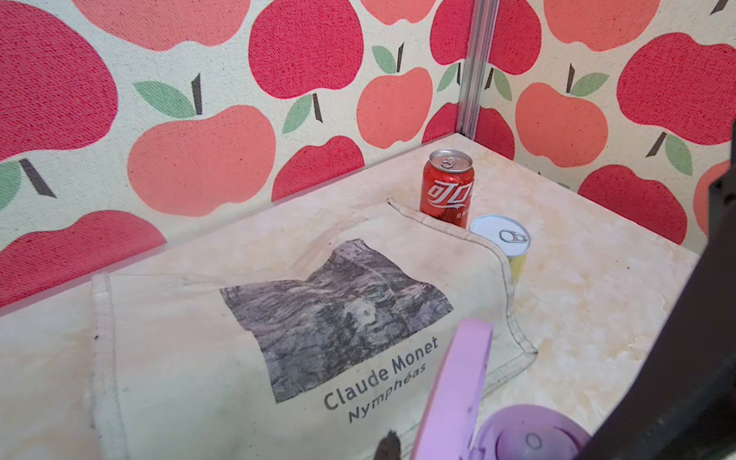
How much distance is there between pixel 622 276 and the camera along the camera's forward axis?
502mm

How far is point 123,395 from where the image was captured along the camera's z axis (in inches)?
10.36

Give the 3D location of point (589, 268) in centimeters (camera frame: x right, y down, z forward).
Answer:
(30.3, 4.9, 51.3)

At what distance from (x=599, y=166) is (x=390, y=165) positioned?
38.0cm

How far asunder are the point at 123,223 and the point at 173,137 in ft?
0.38

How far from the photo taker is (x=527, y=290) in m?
0.48

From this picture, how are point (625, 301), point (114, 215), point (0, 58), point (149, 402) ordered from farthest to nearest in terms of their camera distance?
point (114, 215) → point (625, 301) → point (0, 58) → point (149, 402)

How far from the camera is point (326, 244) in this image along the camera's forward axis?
49.1cm

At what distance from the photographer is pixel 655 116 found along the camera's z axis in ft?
1.91

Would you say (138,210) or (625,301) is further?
(138,210)

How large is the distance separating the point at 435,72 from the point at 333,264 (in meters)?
0.48

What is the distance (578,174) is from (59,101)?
2.492 feet

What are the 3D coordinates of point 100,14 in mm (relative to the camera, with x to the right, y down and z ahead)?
(-261, -201, 433)

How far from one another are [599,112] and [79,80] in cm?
72.3

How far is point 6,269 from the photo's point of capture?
1.559 feet

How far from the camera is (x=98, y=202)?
0.50 meters

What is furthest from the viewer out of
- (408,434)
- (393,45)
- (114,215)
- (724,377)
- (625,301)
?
(393,45)

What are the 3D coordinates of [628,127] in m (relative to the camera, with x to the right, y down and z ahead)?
(0.438, -0.160, 0.619)

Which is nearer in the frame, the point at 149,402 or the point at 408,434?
the point at 149,402

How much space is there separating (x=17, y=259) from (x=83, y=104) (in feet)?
0.56

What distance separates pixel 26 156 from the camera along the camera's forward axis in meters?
0.45

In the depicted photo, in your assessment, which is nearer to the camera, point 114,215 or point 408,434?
point 408,434

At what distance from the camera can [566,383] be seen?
383 millimetres
